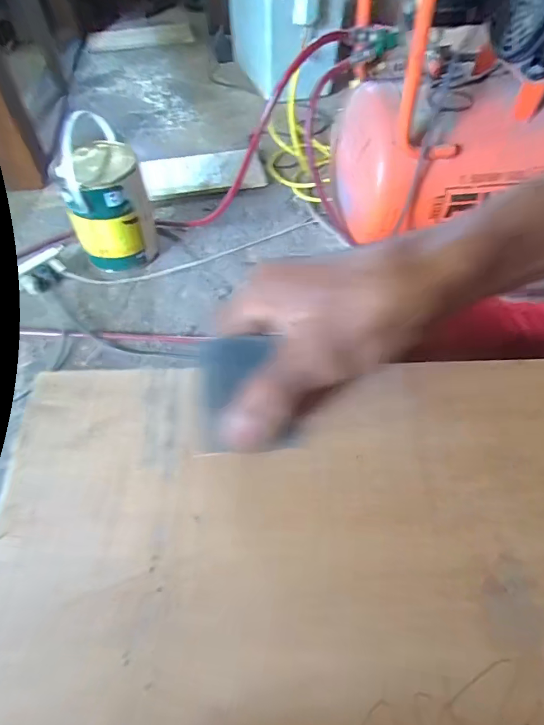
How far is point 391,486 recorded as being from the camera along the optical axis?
0.175 meters

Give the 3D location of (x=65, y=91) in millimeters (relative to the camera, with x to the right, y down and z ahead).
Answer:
(-641, -838, 1330)

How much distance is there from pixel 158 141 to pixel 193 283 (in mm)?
605

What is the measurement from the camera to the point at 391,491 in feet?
0.571

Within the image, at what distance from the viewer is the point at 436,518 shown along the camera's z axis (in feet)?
0.551

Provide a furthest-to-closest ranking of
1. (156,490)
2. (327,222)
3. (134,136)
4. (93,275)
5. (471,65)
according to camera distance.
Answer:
(134,136), (327,222), (93,275), (471,65), (156,490)

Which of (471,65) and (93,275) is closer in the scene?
(471,65)

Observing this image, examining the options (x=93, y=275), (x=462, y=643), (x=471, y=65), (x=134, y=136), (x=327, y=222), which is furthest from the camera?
(x=134, y=136)

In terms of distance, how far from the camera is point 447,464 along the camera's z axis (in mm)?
180

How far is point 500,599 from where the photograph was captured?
0.153m

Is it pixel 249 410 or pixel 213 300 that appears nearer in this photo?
pixel 249 410

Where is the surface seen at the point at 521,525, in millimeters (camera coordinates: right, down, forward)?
(97, 63, 166)

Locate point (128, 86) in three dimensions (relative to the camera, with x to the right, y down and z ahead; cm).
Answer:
(-48.9, -93.8, 145.9)

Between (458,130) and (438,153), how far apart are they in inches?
2.32

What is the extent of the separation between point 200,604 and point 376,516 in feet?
0.239

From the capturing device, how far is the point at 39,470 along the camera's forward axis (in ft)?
0.584

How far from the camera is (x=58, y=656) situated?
143mm

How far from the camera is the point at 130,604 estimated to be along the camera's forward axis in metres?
0.151

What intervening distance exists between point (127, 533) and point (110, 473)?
0.026 m

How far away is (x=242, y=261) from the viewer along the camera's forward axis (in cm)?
97.0

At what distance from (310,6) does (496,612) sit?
1.459m

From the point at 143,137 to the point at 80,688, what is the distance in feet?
4.602
